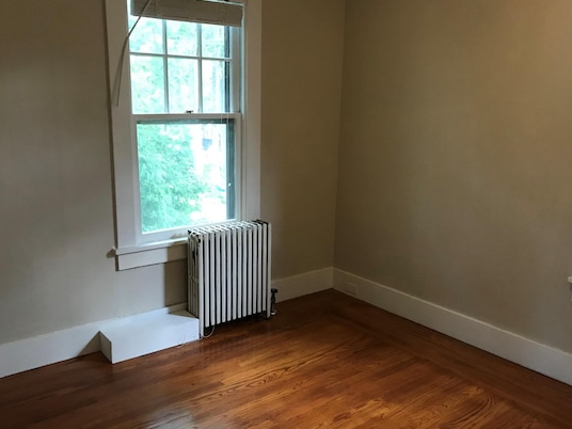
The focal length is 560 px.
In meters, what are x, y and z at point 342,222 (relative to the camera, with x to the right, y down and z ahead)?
(0.43, 0.06, 4.26)

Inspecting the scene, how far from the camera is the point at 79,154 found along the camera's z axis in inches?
120

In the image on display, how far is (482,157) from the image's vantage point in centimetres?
324

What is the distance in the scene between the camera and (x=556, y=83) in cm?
285

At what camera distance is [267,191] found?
3876 millimetres

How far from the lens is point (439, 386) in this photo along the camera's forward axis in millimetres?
2928

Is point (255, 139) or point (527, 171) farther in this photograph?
point (255, 139)

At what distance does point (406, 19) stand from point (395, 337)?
2.04 meters

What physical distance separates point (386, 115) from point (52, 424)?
2.70 meters

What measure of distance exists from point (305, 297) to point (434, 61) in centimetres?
191

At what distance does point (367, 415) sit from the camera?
2.66 m

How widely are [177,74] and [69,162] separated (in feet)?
2.65

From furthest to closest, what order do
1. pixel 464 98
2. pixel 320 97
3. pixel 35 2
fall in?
pixel 320 97 → pixel 464 98 → pixel 35 2

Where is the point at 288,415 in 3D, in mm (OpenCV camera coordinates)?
(13, 968, 2652)

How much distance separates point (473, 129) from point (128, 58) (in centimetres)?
200

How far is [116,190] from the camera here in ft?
10.4

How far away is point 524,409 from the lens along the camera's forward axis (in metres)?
2.72

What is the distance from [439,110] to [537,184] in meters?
0.79

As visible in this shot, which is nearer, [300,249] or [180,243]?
[180,243]

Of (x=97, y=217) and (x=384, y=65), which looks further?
(x=384, y=65)

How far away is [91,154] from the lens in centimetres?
308

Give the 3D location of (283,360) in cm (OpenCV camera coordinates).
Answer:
(-2, 85, 321)

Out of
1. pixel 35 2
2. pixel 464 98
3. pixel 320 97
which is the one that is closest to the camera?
pixel 35 2
